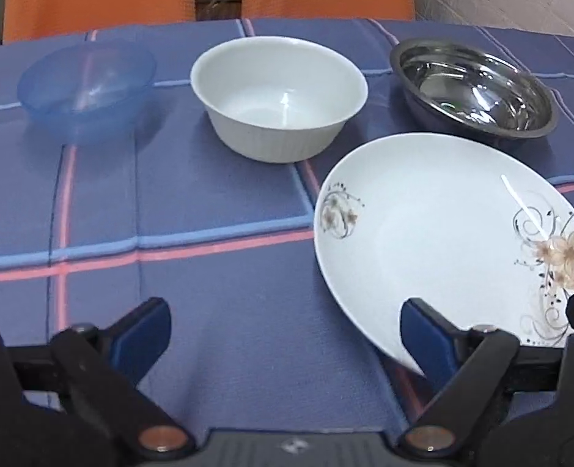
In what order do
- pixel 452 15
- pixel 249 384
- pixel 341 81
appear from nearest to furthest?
pixel 249 384
pixel 341 81
pixel 452 15

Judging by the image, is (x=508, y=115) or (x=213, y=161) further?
(x=508, y=115)

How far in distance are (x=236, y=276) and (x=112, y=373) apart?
0.16 metres

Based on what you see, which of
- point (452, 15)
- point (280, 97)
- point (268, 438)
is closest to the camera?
point (268, 438)

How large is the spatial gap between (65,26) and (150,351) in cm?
80.8

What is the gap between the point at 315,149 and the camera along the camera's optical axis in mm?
282

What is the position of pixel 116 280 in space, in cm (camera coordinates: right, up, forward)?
(-8.9, -2.6, 22.7)

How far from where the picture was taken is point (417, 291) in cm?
24.1

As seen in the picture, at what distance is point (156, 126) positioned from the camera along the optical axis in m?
0.31

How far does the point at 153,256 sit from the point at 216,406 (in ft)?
0.29

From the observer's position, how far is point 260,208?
0.27 m

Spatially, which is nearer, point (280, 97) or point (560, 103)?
point (280, 97)

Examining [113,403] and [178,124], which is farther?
[178,124]

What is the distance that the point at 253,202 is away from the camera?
0.27m

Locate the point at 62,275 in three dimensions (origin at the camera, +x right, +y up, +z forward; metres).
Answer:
(-0.120, -0.025, 0.224)

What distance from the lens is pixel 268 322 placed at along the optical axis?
0.22 metres

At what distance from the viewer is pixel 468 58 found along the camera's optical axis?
35.2 centimetres

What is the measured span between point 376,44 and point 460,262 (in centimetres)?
27.1

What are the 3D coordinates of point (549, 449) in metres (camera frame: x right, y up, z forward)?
(0.038, -0.033, 0.054)

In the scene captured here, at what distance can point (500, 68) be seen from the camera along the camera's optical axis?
0.35 m

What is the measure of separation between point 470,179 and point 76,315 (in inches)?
9.92

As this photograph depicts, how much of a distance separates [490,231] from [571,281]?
0.06 m

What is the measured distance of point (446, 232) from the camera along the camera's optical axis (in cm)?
27.0
